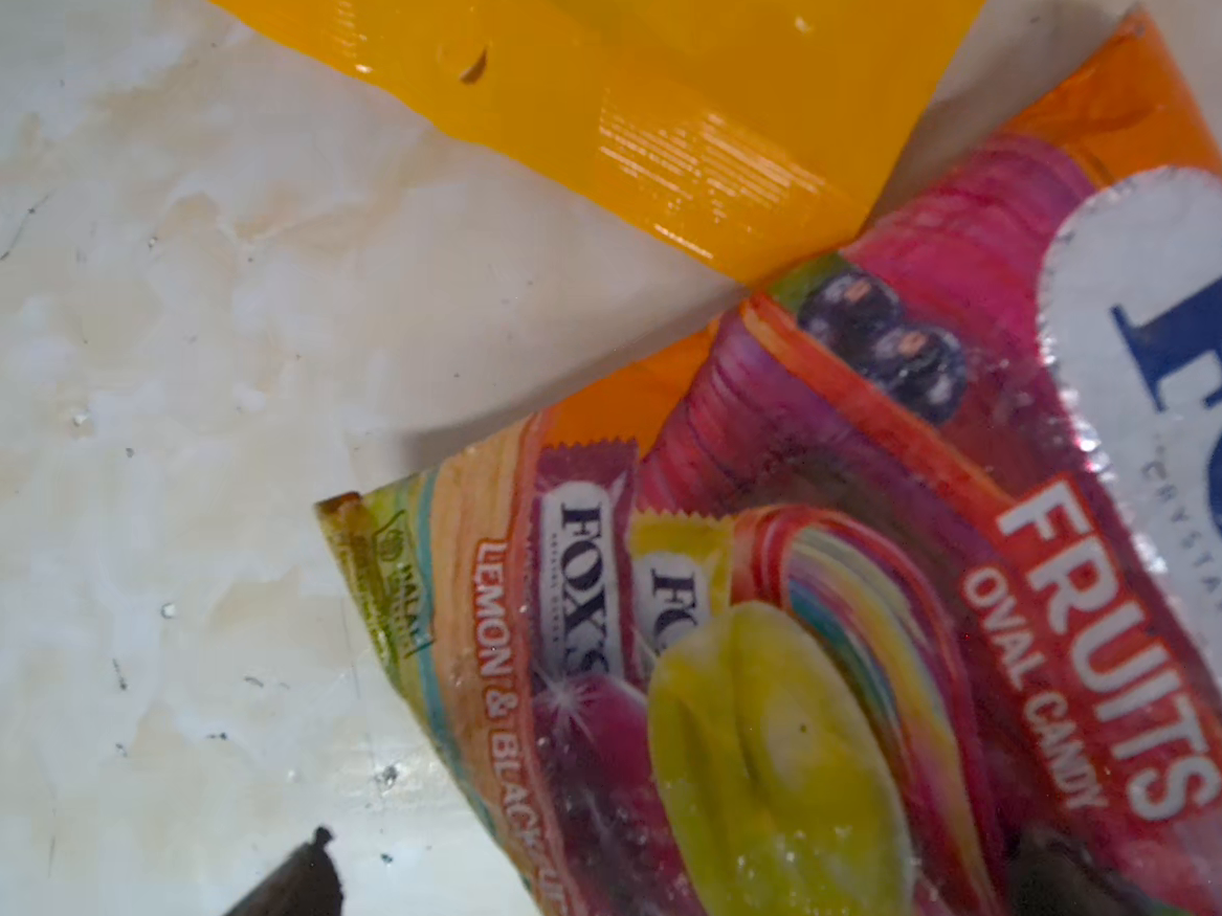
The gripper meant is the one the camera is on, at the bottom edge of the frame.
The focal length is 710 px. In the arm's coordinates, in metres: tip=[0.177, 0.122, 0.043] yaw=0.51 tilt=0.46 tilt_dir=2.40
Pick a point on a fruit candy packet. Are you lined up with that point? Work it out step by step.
Fruit candy packet: at (970, 556)
Where the gripper would land: (665, 871)
Offset right in the image ≈ 0.039 m
Offset up in the image ≈ 0.041 m
Image right, in the arm's axes = (cos(yaw), sin(yaw)) = (cos(0.51), sin(0.51)) = (0.873, 0.488)
Image up, in the arm's axes = (-sin(yaw), cos(yaw)) = (-0.488, 0.873)
Move = offset right × image right + offset up × image up = 0.039 × (0.873, 0.488) + 0.041 × (-0.488, 0.873) = (0.014, 0.055) m
Target = tip + move = (0.177, 0.122) + (0.014, 0.055) = (0.191, 0.177) m
Length of the move = √(0.014² + 0.055²) = 0.057 m
Lined up (within 0.02 m)? 0.057 ≥ 0.02, so no
